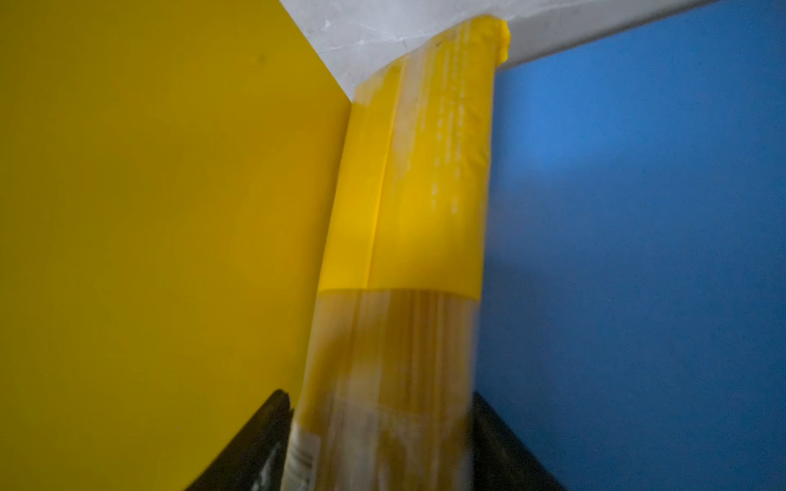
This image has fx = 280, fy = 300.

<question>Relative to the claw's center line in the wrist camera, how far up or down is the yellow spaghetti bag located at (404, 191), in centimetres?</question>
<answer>Up 5.6 centimeters.</answer>
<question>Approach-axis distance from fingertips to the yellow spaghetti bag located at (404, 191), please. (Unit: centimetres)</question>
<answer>4.7 centimeters.</answer>
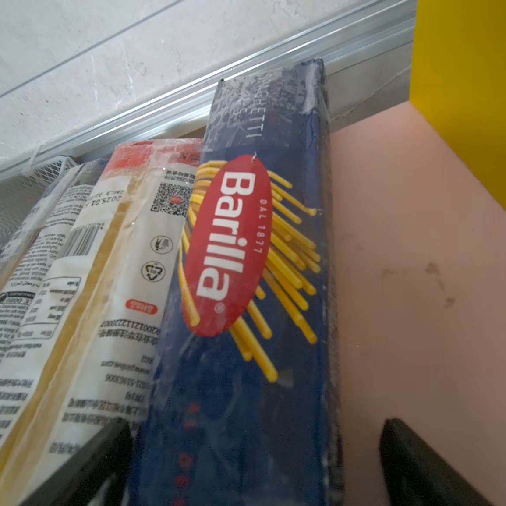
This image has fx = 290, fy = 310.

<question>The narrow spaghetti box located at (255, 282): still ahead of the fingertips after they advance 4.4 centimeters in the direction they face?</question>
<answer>No.</answer>
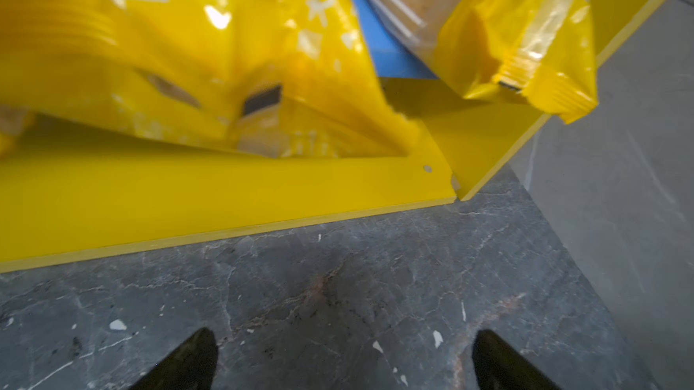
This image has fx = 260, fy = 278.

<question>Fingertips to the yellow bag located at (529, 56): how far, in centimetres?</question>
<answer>12.4 centimeters.</answer>
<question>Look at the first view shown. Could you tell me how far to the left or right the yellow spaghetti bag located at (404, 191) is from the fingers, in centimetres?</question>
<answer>Right 1.2 centimeters.</answer>
